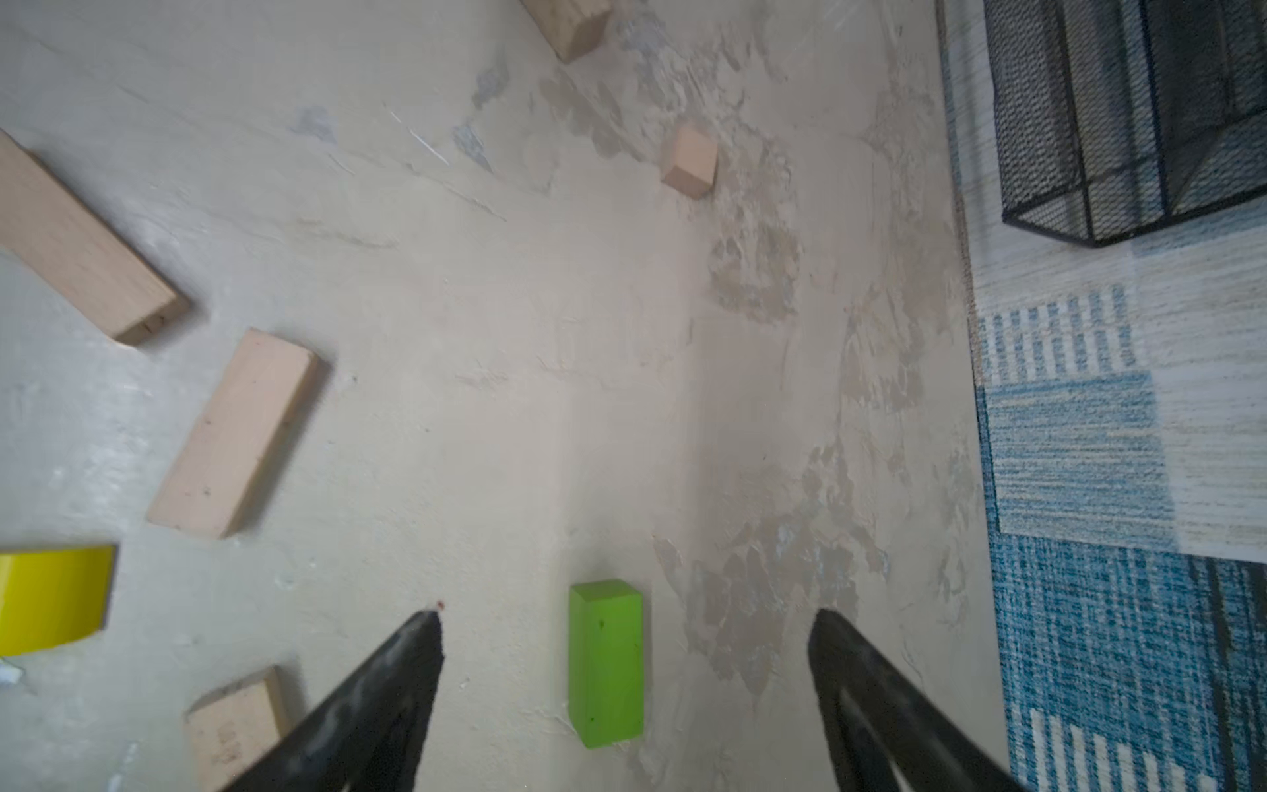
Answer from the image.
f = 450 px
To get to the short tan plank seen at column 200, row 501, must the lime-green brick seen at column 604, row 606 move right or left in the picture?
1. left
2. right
1. left
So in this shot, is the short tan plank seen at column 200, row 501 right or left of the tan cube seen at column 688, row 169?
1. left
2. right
1. left
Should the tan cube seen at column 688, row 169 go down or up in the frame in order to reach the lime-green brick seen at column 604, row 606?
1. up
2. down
2. down
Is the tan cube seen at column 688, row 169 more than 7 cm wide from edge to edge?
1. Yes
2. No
2. No
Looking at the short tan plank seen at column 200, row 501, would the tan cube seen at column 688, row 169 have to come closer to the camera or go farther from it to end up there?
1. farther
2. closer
2. closer
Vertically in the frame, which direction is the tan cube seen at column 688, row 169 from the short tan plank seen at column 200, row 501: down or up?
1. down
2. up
2. up
